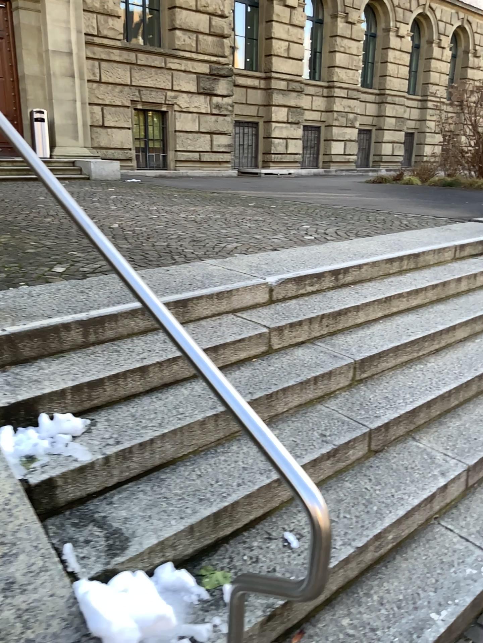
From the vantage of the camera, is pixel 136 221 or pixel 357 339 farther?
pixel 136 221

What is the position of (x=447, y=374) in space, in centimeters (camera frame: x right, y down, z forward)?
(121, 35, 310)

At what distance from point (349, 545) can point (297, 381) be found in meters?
0.84

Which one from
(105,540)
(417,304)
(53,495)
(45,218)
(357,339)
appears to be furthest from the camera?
(45,218)

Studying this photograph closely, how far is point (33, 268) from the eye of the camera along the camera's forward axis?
3301 mm

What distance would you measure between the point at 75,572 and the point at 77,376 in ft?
2.65

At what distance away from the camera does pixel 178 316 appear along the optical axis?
9.19ft

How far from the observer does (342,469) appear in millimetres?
2332

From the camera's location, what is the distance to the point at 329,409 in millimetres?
2582

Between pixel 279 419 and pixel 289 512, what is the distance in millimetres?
445

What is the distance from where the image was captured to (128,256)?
11.8ft

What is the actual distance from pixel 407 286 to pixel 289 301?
1.06m

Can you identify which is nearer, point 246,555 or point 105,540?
point 105,540

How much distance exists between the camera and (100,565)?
1.58 metres

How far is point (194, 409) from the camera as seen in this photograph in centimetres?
223

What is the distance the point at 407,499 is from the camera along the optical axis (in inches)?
85.5

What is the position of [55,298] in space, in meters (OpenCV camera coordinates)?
(-0.93, -0.08, 2.68)

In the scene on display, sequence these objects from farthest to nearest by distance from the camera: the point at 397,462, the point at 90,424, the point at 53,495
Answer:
the point at 397,462 > the point at 90,424 > the point at 53,495

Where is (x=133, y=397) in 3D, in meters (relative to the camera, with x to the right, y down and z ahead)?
(-0.46, 0.35, 2.28)

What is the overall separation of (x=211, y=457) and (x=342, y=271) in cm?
203

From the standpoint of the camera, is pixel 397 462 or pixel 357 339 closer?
pixel 397 462

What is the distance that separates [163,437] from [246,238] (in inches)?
106

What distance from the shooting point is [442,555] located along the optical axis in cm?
208
